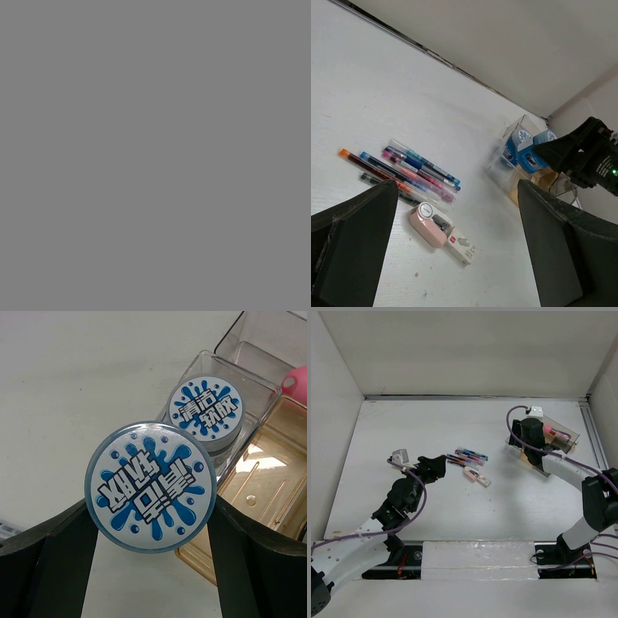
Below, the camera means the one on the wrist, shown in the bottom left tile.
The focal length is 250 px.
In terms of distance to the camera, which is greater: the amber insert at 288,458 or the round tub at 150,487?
amber insert
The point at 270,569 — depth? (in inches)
2.4
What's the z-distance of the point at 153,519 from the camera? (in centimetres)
11.8
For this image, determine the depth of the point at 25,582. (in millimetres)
69
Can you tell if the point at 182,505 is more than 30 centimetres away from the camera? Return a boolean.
False
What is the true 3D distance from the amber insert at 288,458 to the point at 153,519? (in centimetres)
20.2
